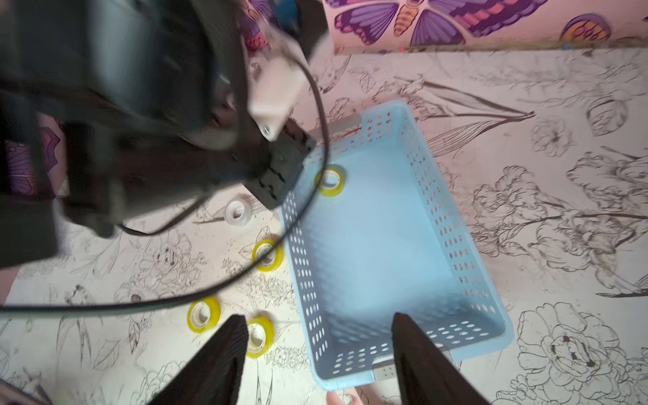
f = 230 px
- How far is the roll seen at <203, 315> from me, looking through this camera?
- 0.380 metres
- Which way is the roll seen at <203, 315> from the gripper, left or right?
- Left
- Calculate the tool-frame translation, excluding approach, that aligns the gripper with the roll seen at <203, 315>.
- 0.193 metres to the left / 0.245 metres down
